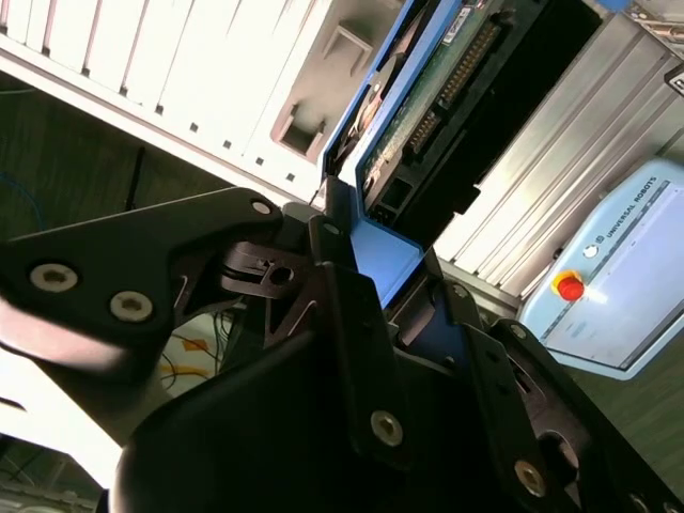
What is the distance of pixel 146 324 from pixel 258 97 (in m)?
0.429

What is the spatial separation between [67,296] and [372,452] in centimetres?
5.2

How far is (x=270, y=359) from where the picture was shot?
2.99 inches

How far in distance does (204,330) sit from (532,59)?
1.514m

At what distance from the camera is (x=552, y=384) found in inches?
4.22

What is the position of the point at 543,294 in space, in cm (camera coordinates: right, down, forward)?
(25.8, 5.1, 53.5)

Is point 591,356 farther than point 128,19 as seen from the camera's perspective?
Yes

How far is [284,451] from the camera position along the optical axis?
6.2 cm

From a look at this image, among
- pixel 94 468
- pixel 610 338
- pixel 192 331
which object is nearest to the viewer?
pixel 94 468

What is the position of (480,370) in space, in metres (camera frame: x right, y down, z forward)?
(0.030, 0.025, 0.092)

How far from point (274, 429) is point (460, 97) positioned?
9.9 centimetres

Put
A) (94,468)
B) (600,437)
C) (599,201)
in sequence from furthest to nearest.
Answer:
(599,201) > (600,437) > (94,468)

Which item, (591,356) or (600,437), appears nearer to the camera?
(600,437)

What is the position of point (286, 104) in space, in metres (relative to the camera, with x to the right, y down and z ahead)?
(-0.057, -0.159, 0.448)

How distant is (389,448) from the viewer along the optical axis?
0.209 ft

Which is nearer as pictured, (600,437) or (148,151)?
(600,437)

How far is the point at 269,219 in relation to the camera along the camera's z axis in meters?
0.106

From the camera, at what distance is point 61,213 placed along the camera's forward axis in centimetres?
142.8

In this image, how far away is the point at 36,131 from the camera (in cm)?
128.5

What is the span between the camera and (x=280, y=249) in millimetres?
107

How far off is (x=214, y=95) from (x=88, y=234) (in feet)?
1.379

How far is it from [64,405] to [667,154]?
606 millimetres

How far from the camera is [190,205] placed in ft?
0.316
